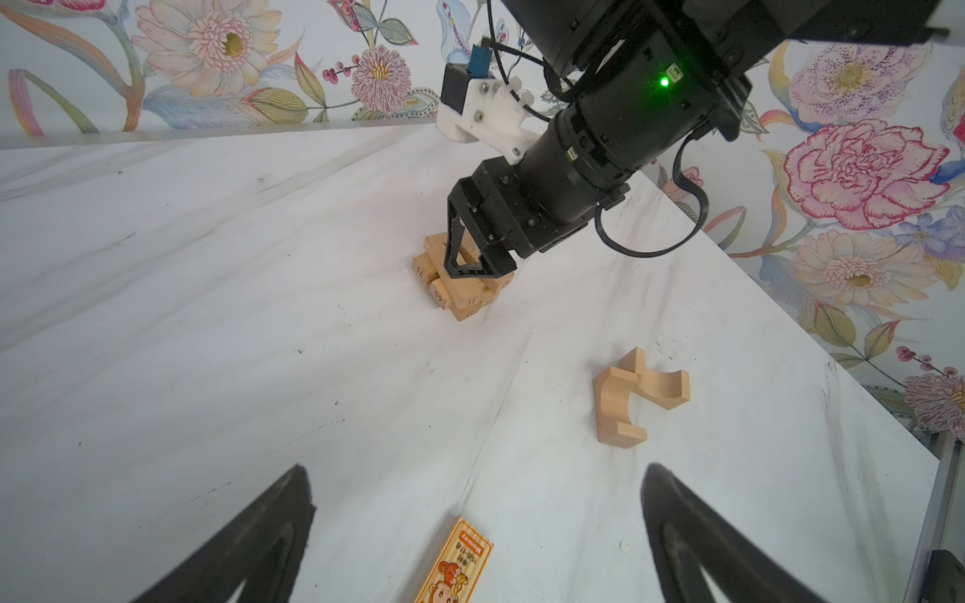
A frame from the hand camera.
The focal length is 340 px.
[INFO] lateral correction for the printed wood block seen at [459, 564]: left
[INFO] fingertip plane to the printed wood block seen at [459, 564]: 61 mm
